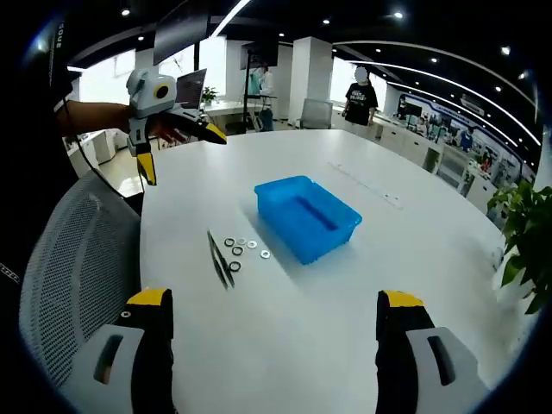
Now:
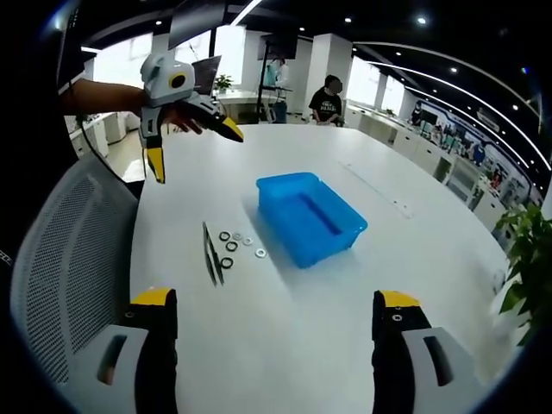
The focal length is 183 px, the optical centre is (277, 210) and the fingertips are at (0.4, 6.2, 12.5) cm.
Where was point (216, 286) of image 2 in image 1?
[227, 289]
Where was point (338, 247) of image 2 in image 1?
[336, 242]
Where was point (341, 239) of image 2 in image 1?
[339, 234]
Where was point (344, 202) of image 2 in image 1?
[338, 200]
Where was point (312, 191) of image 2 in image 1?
[307, 192]
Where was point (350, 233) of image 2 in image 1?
[346, 228]
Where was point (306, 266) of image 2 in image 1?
[309, 262]
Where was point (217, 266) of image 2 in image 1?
[227, 270]
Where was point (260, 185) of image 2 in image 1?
[258, 191]
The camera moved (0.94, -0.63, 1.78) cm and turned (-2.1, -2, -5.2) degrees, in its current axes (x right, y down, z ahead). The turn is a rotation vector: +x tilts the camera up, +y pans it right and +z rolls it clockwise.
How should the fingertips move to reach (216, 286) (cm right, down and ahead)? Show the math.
Same point in image 1: (227, 289)
Lens distortion: too large to triangulate
Depth by eye ≈ 20.9 cm
Right of the camera ≈ -7.9 cm
Down from the camera ≈ 9.7 cm
From the fingertips = (right, down, depth) − fingertips = (-7.9, 9.7, 20.9) − (0.4, 6.2, 12.5) = (-8.3, 3.5, 8.4) cm
If I closed now, would that point be between the fingertips? no
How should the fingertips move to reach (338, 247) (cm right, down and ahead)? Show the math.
Same point in image 1: (336, 242)
Lens distortion: small
With the camera's turn undone = (336, 242) rotated by (2.1, 2, 5.2) degrees = (340, 241)
Shift in y = 241 − 247 = -6 px, too small to triangulate
Depth by eye ≈ 25.4 cm
Right of the camera ≈ 8.9 cm
Down from the camera ≈ 5.5 cm
From the fingertips = (right, down, depth) − fingertips = (8.9, 5.5, 25.4) − (0.4, 6.2, 12.5) = (8.5, -0.7, 12.9) cm
If I closed now, would that point be between the fingertips? no
